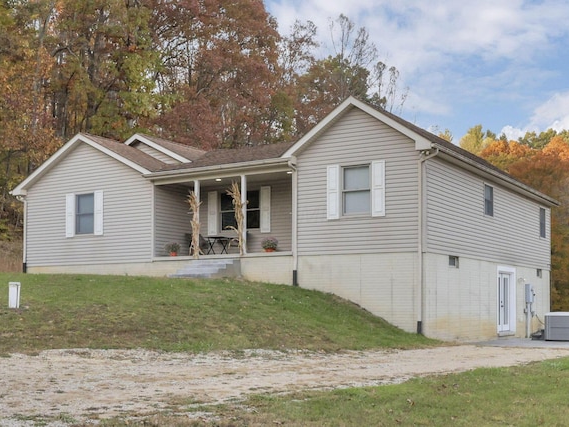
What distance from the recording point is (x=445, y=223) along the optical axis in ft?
61.9

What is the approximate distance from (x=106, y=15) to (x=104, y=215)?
16736 mm

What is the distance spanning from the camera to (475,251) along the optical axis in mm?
20450

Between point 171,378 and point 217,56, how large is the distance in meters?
30.1

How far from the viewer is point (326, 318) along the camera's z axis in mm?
16546

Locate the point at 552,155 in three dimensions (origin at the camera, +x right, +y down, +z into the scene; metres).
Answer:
(12.86, -2.78, 35.80)

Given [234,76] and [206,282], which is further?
[234,76]

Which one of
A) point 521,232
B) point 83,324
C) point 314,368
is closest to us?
point 314,368

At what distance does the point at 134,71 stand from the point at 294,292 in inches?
789

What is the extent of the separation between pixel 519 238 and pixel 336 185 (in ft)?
25.3

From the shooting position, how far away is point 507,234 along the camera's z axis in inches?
895

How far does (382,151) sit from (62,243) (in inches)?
446

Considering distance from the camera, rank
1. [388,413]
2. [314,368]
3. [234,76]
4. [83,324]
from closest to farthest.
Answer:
1. [388,413]
2. [314,368]
3. [83,324]
4. [234,76]

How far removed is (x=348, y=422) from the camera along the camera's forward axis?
21.7 ft

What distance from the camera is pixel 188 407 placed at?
23.9 ft

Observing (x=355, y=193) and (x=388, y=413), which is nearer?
(x=388, y=413)

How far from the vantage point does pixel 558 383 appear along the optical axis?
361 inches

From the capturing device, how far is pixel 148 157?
24503 millimetres

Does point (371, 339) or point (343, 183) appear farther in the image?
point (343, 183)

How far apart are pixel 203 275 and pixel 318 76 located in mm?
27330

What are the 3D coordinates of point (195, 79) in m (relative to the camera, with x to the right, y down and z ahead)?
(-4.73, -7.12, 39.66)

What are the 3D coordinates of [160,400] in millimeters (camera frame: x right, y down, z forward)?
(-1283, 1934, 7720)

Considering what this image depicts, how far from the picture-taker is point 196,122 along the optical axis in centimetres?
3650
